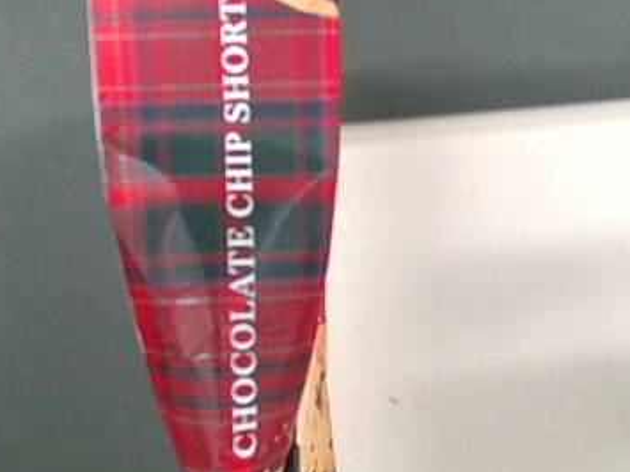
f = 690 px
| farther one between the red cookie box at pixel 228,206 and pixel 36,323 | pixel 36,323 |
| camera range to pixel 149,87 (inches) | 4.0 |
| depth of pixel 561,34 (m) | 0.312 |
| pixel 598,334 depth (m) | 0.329 |
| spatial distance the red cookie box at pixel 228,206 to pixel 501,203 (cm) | 23.7 |
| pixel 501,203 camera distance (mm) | 319 |
